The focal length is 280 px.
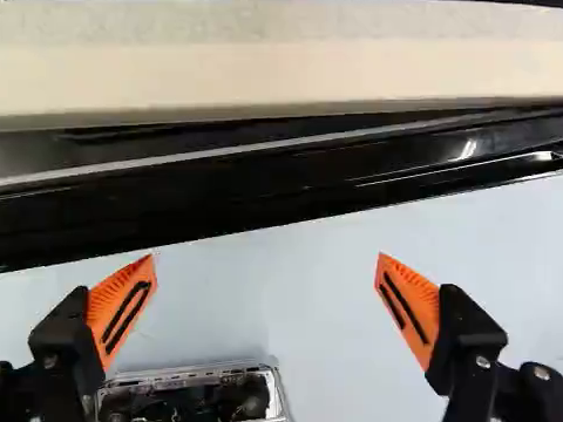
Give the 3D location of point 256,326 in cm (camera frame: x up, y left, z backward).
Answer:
(-38.5, 8.5, -95.0)

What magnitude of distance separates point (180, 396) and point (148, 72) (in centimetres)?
97.2

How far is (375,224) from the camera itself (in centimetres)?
104.2

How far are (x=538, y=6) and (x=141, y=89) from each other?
0.221 m

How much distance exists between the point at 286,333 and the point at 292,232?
342 millimetres

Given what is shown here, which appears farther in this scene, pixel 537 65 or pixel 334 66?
pixel 537 65

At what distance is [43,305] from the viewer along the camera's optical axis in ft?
2.685

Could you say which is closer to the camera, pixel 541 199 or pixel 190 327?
pixel 190 327

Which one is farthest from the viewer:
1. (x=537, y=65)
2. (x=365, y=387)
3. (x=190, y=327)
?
(x=365, y=387)

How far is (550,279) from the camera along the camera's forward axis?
1.201m

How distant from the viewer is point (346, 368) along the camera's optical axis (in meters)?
1.030

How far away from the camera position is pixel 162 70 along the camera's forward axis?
0.120 metres

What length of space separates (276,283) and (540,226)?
1077 mm

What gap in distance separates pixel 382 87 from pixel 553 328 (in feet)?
5.293

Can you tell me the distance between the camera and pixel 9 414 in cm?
9.8

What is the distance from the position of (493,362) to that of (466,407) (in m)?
0.030

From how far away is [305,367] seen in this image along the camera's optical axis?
0.993 meters

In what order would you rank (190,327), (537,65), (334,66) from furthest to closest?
(190,327)
(537,65)
(334,66)

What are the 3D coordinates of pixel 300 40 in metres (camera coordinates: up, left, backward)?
(0.081, -0.009, -0.132)

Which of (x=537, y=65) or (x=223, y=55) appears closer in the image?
(x=223, y=55)

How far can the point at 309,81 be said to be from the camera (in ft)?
0.438

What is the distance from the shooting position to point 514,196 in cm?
115.0

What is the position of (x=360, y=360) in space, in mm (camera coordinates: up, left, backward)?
(-535, -282, -1046)
